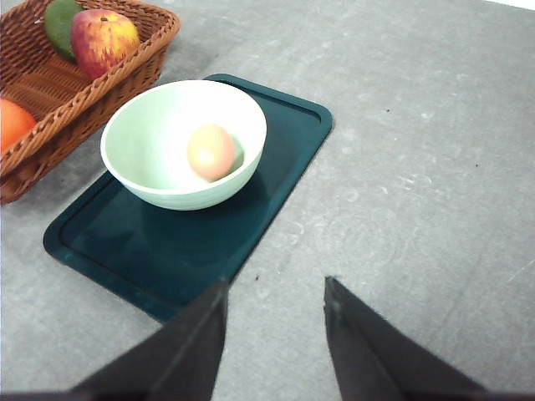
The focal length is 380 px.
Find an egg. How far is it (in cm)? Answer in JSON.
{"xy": [211, 145], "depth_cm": 33.0}
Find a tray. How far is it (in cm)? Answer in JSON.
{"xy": [156, 256], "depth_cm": 30.8}
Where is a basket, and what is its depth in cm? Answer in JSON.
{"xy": [69, 104], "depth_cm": 33.9}
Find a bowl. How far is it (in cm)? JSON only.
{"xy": [144, 142], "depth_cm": 34.1}
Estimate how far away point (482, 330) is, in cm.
27.4
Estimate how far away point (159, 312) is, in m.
0.277
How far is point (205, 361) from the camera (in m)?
0.095
